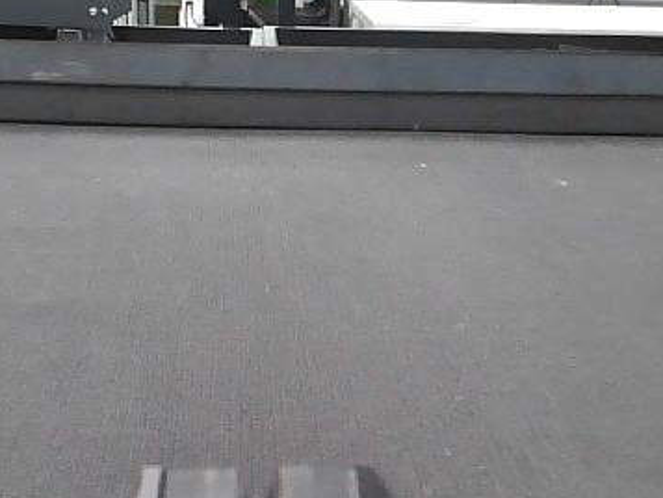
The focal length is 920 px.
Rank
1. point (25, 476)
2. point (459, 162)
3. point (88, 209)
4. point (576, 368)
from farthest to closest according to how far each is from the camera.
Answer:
point (459, 162) > point (88, 209) > point (576, 368) > point (25, 476)

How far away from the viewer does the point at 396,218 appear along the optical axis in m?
0.705

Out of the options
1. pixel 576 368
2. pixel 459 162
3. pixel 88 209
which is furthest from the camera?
pixel 459 162

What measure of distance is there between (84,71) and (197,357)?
1.699 feet

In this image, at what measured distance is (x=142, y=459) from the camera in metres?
0.381

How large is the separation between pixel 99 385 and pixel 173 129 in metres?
0.546

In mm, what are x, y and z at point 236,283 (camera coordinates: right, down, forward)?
(-59, 21, 570)

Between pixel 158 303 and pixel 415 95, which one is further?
pixel 415 95

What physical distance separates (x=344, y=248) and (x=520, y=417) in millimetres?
233

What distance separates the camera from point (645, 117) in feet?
3.249

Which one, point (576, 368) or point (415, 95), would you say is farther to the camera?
point (415, 95)

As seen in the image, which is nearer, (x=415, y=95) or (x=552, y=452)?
(x=552, y=452)

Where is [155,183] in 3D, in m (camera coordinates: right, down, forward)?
(-0.147, -0.055, 0.764)

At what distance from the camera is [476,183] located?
2.623 ft

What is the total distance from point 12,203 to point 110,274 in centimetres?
16.7

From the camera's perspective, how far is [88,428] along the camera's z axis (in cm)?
40.1

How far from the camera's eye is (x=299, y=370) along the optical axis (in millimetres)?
465

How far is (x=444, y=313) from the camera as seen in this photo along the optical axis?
54.3 centimetres

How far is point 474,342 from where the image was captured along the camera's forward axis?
50.7 centimetres

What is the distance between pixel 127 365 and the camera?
18.05 inches

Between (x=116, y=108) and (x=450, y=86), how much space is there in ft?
1.105

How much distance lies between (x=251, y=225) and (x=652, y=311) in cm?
27.3

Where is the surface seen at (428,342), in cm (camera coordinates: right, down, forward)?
(5.2, 5.1, 50.4)
